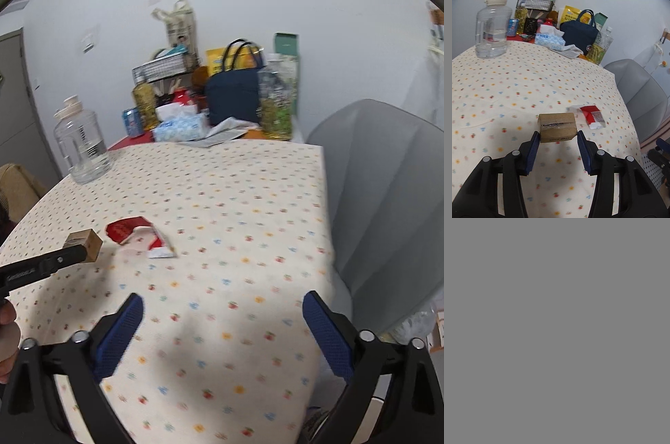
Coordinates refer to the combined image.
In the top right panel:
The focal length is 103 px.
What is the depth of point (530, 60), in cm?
30.0
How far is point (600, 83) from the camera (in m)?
0.35
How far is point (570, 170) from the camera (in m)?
0.14
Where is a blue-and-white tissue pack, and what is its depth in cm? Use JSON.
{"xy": [549, 40], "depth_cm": 38.8}
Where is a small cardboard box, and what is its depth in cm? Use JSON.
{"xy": [556, 126], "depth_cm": 12.2}
